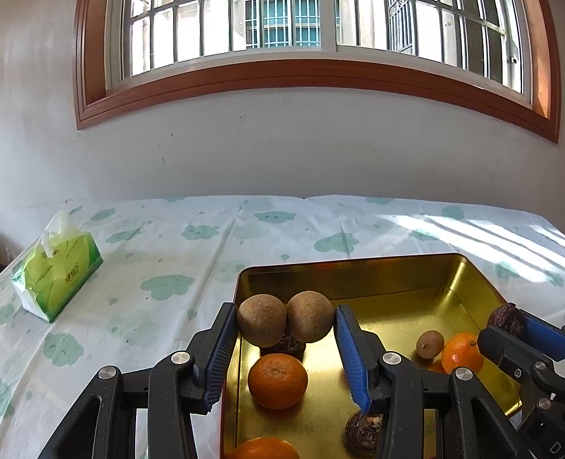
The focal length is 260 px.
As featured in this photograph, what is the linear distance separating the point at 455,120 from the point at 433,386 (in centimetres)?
64.6

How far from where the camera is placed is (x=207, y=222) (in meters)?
0.41

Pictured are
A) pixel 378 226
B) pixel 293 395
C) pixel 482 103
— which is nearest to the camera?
pixel 293 395

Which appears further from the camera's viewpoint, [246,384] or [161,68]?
[161,68]

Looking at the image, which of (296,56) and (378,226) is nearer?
(378,226)

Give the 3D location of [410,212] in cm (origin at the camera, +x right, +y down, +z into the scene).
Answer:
(23.3, -3.4, 42.2)

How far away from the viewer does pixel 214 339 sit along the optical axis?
8.7cm

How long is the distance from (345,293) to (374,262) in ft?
0.14

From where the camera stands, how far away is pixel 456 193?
1.841ft

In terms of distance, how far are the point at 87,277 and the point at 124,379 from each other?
11.95 inches

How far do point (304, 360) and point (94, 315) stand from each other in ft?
0.78

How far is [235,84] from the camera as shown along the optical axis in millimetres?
507

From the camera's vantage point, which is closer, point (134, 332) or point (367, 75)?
point (134, 332)

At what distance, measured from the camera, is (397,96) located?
48.1cm

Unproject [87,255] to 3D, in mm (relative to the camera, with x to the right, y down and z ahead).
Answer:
(-270, 31, 275)

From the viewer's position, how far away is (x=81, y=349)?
0.18 metres

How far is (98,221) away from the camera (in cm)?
43.9

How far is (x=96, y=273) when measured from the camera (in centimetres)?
28.8

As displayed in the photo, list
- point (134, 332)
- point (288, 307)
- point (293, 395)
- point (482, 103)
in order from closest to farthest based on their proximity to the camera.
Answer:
point (288, 307) → point (293, 395) → point (134, 332) → point (482, 103)

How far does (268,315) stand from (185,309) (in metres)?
0.17

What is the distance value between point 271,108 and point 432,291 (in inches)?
19.19

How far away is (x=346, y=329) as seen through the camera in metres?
0.10

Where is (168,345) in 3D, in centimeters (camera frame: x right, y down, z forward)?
(-10.4, 10.4, 19.7)
